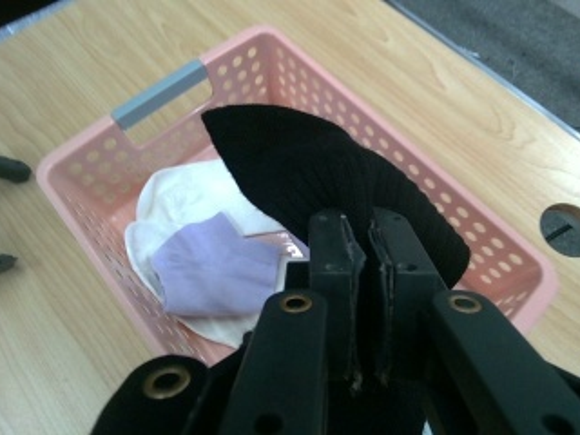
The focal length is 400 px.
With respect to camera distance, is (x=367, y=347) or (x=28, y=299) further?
(x=28, y=299)

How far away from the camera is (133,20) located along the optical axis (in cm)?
45.1

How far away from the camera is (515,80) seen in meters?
1.115

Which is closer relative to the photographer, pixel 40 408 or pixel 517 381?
pixel 517 381

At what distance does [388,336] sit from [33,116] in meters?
0.447

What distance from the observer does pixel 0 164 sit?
358 millimetres

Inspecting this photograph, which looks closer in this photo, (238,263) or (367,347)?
(367,347)

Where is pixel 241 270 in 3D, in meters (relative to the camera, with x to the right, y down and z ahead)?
(-0.037, 0.042, 0.311)

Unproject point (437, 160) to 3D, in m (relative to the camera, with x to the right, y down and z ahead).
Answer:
(0.136, -0.053, 0.354)

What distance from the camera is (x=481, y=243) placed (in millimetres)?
265

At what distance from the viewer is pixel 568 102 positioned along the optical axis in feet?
3.516

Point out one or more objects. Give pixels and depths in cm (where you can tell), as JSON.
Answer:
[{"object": "white cloth", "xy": [182, 194], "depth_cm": 35.2}, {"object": "pink basket", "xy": [457, 185], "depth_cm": 25.4}, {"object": "black cloth", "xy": [299, 164]}]

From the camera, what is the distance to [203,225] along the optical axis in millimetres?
333

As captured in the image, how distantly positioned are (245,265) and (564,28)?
1.402 m

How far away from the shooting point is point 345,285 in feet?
0.248

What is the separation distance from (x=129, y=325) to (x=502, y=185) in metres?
0.337

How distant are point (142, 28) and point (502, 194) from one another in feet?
1.355

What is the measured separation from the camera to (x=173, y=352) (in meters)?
0.240
